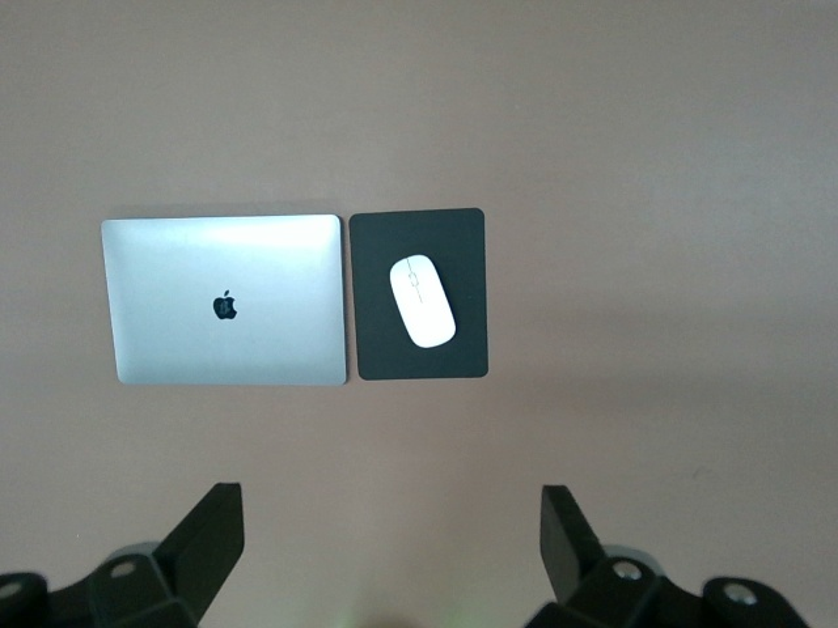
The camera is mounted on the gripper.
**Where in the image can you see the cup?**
not in this picture

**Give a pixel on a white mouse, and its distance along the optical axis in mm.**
423,300, 600 mm

